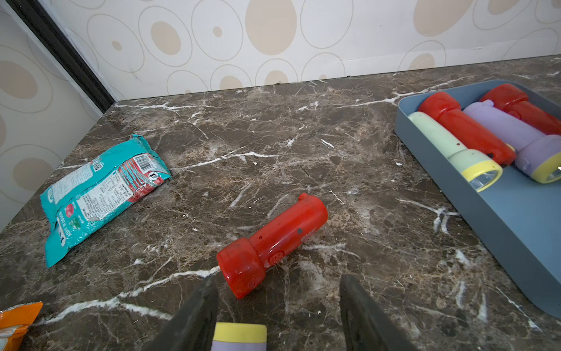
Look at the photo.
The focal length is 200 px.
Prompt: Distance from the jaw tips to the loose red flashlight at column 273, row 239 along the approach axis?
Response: 8.3 centimeters

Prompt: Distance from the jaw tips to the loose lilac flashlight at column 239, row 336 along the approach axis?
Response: 1.6 centimeters

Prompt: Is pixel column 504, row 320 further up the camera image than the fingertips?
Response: No

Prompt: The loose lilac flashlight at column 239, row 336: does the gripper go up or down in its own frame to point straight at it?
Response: Down

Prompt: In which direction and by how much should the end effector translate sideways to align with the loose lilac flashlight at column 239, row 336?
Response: Left 2.9 centimeters

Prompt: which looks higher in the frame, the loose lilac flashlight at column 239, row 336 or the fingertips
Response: The fingertips

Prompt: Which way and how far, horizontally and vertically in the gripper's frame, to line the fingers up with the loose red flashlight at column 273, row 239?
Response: Left 0.5 centimeters, down 5.2 centimeters

